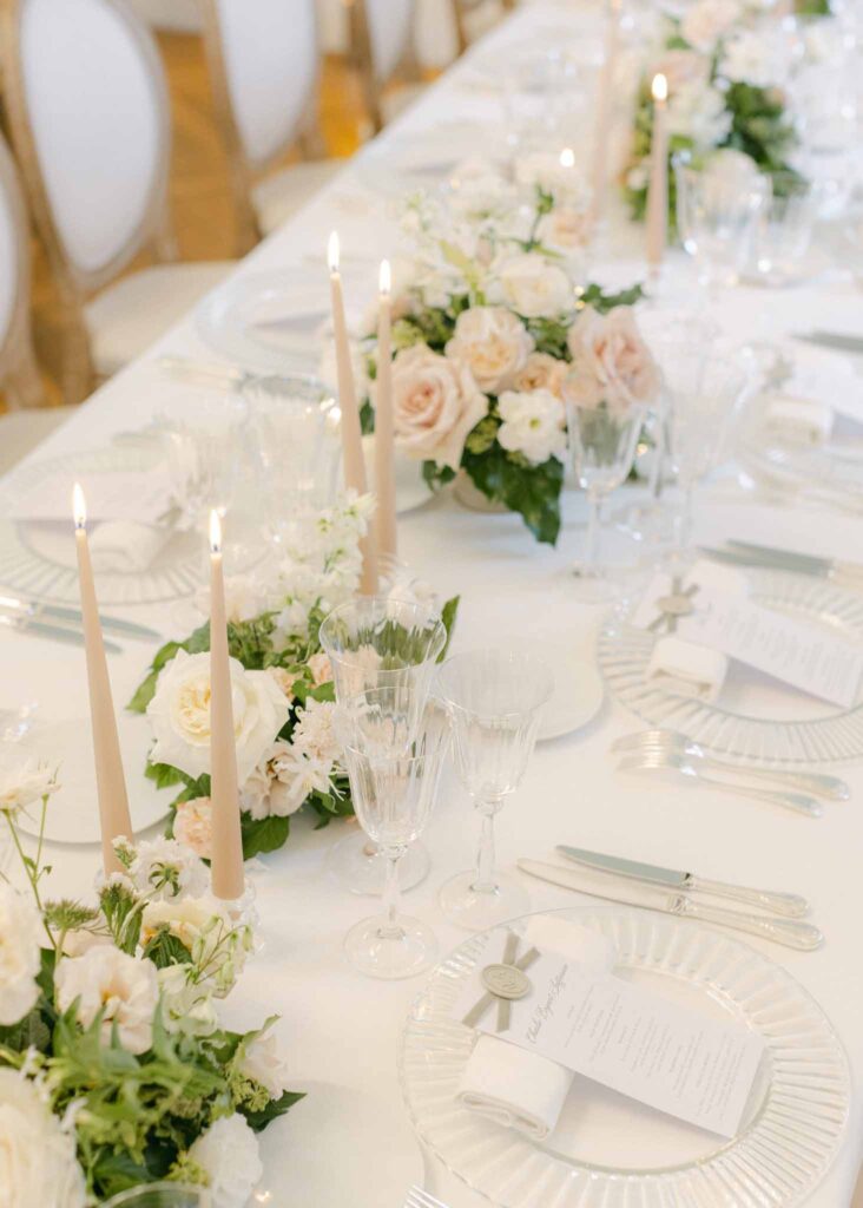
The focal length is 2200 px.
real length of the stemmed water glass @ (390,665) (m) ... 0.19
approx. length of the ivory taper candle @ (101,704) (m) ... 0.24
